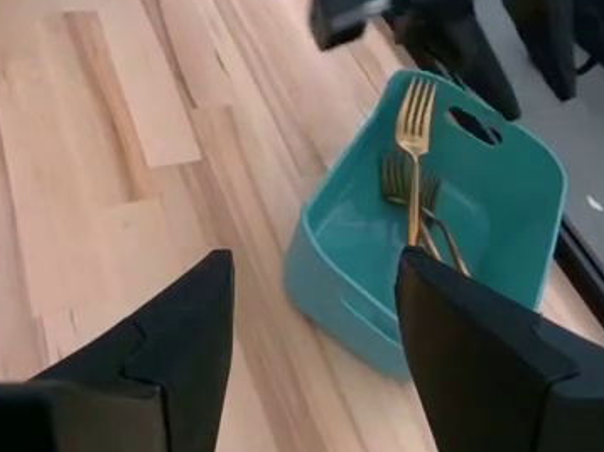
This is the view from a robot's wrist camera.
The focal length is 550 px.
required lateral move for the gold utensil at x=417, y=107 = Right
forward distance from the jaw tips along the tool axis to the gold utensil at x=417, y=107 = 12 inches
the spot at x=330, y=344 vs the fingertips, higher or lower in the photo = Lower
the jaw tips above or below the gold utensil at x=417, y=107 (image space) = Below
